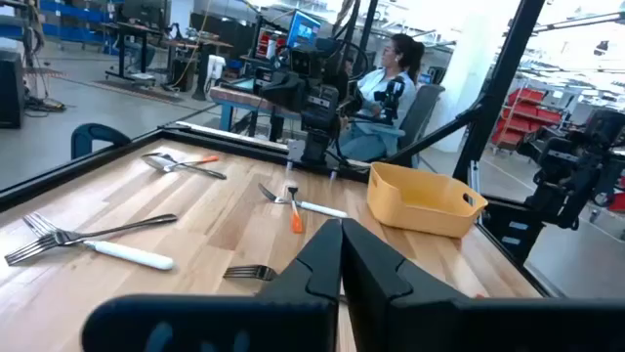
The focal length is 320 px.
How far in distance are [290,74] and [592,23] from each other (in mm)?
5389

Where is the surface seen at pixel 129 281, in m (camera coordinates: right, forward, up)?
(-0.187, 0.317, -0.103)

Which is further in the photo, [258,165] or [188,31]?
[188,31]

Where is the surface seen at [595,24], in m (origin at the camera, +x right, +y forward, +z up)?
(3.643, 4.072, 1.995)

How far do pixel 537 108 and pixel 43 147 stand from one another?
19.063ft

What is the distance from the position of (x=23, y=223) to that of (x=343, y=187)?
0.530 meters

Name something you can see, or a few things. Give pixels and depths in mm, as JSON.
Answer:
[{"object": "table", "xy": [332, 227], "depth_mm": 96}]

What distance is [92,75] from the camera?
4.909 meters

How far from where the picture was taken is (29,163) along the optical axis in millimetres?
2243

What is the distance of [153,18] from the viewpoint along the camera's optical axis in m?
4.700

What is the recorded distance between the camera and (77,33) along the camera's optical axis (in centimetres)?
494.5

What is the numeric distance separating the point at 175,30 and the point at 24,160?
3.242 meters

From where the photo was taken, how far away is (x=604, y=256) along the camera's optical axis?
292.9 cm

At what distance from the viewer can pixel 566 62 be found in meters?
4.272

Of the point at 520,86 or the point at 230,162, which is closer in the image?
the point at 230,162

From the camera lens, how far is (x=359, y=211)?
1.990ft

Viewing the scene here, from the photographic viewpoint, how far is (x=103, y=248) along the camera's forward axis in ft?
1.132

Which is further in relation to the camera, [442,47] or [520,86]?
[520,86]
